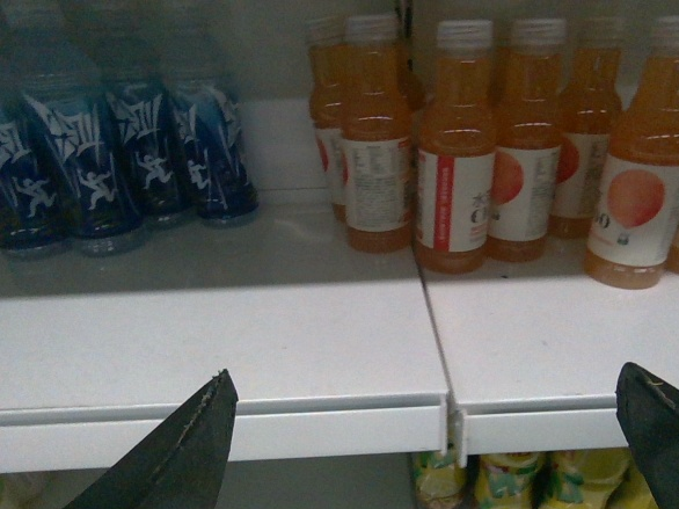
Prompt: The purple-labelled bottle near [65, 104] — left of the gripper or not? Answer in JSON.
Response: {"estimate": true}

